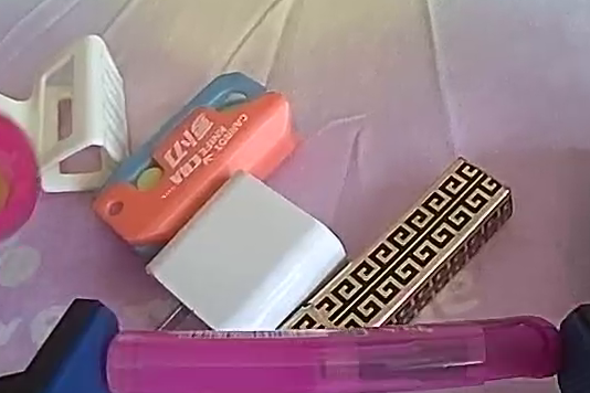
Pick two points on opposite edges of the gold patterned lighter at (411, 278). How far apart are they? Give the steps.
Real size ≈ 2.2 cm
Opposite edges: (378, 241), (431, 300)
Apparent size = √((431 − 378)² + (300 − 241)²) = 79 px
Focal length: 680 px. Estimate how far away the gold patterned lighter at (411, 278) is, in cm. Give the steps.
Depth = focal length × real size ÷ apparent size = 680 × 2.2 ÷ 79 = 18.9 cm
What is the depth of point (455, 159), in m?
0.217
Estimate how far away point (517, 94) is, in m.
0.230
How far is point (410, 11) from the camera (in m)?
0.265
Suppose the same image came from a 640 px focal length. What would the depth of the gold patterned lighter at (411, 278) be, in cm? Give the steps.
Depth = focal length × real size ÷ apparent size = 640 × 2.2 ÷ 79 = 17.8 cm
